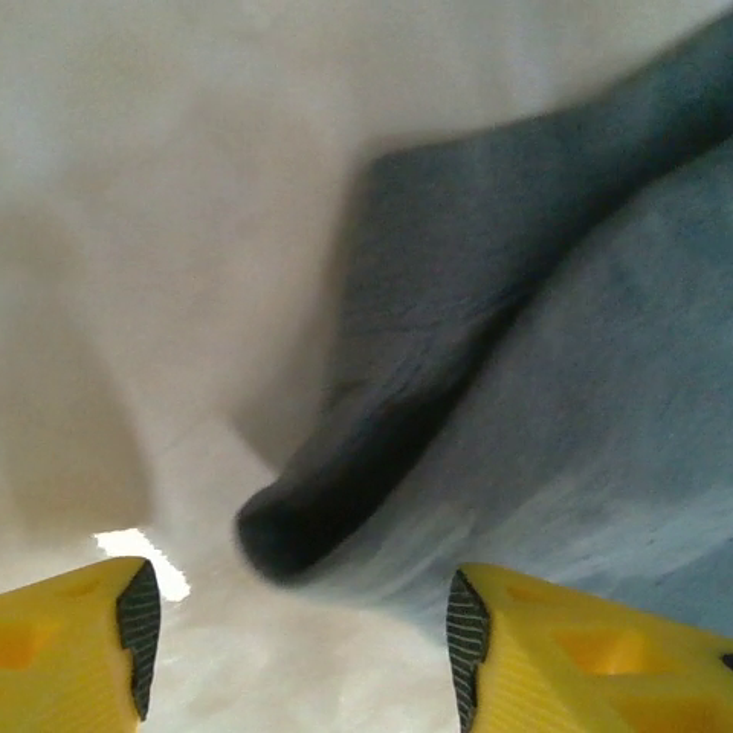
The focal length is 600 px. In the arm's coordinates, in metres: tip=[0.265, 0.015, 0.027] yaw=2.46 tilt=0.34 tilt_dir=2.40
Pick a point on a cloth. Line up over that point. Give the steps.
Cloth: pixel (564, 396)
Spot straight below the gripper: (303, 590)
Gap right in the picture ≈ 0.040 m
Gap up in the picture ≈ 0.029 m
Picture right, in the arm's axes = (cos(yaw), sin(yaw)) = (cos(2.46), sin(2.46)) = (-0.777, 0.630)
Picture up, in the arm's axes = (-sin(yaw), cos(yaw)) = (-0.630, -0.777)
Move = gap right * picture right + gap up * picture up = 0.040 * (-0.777, 0.630) + 0.029 * (-0.630, -0.777) = (-0.049, 0.003) m
New position = tip + move = (0.265, 0.015) + (-0.049, 0.003) = (0.216, 0.018) m
Length of the move = sqrt((-0.049)^2 + 0.003^2) = 0.049 m
Lined up already (within 0.02 m)? 0.049 >= 0.02, so no
